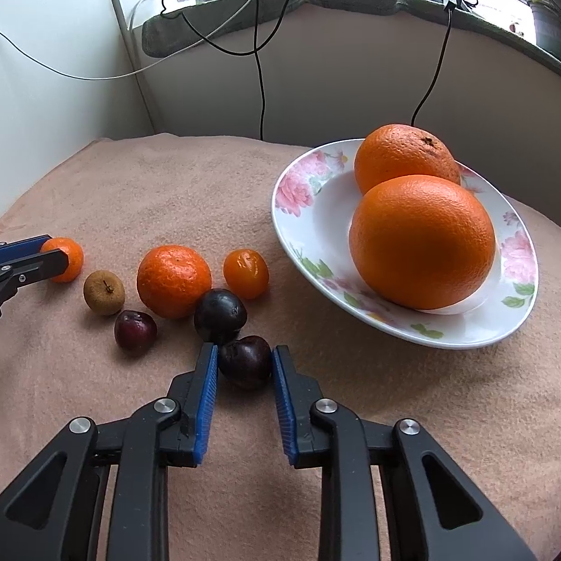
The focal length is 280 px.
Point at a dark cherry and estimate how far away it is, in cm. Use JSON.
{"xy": [245, 362], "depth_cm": 11.2}
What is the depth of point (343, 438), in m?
0.06
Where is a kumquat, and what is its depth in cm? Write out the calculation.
Pixel: (245, 274)
Endpoints: (237, 249), (255, 299)
Size in the image = sqrt((255 - 237)^2 + (299 - 249)^2) = 53 px
Real size ≈ 2.8 cm
Distance from the camera = focal length * real size / size in the image = 280 * 2.8 / 53 = 14.8 cm
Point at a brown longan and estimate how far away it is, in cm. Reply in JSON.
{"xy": [104, 292], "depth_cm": 15.0}
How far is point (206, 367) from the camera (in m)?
0.10
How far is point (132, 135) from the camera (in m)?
0.47
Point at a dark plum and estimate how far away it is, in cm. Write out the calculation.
Pixel: (220, 316)
Endpoints: (204, 341), (233, 293)
Size in the image = sqrt((233 - 204)^2 + (341 - 293)^2) = 56 px
Real size ≈ 2.6 cm
Distance from the camera = focal length * real size / size in the image = 280 * 2.6 / 56 = 13.0 cm
